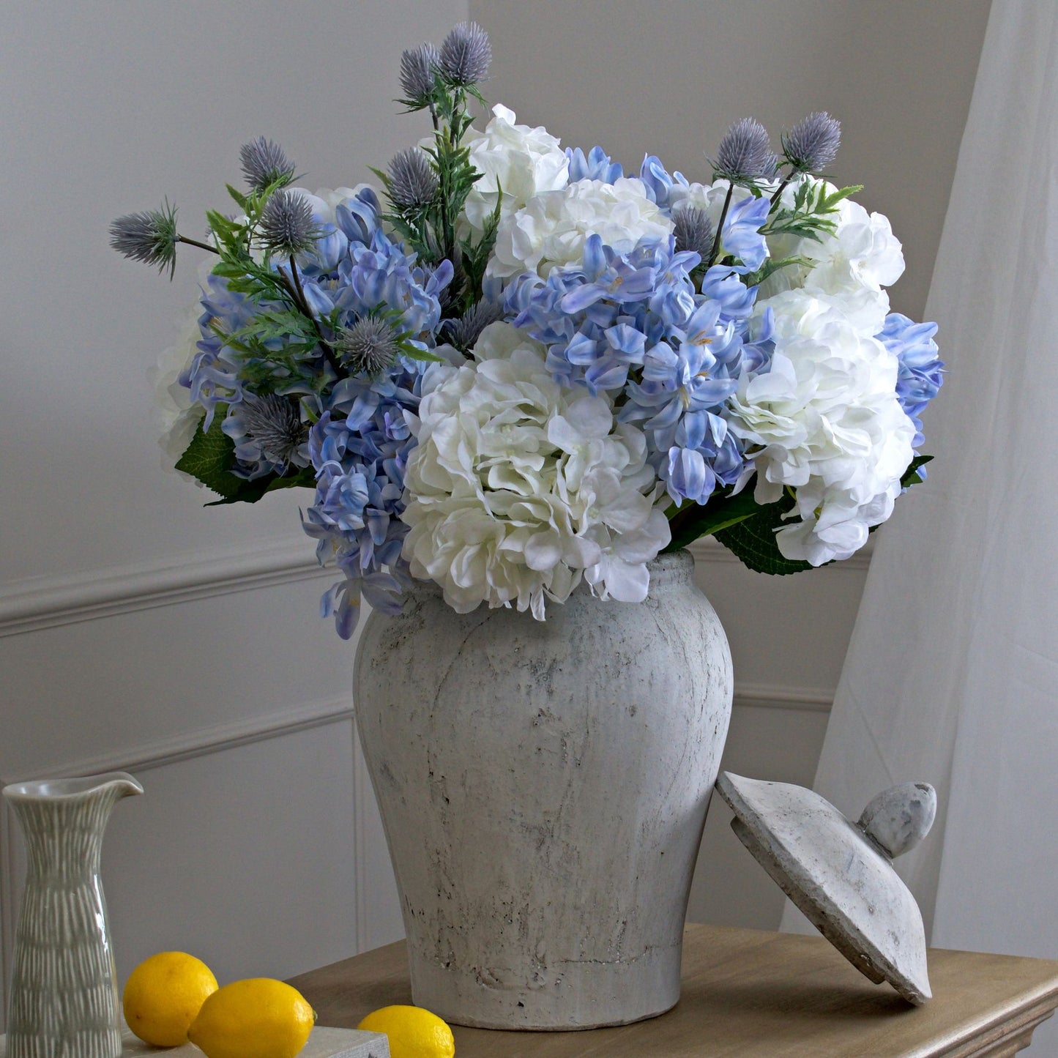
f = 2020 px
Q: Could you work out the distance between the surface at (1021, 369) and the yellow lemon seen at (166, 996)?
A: roughly 2.9 ft
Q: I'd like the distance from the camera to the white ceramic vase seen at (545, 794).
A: roughly 4.0 ft
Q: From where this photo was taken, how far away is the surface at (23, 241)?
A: roughly 5.2 ft
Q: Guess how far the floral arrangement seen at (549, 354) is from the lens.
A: roughly 3.7 ft
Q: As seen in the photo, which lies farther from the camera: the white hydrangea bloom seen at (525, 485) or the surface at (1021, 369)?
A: the surface at (1021, 369)
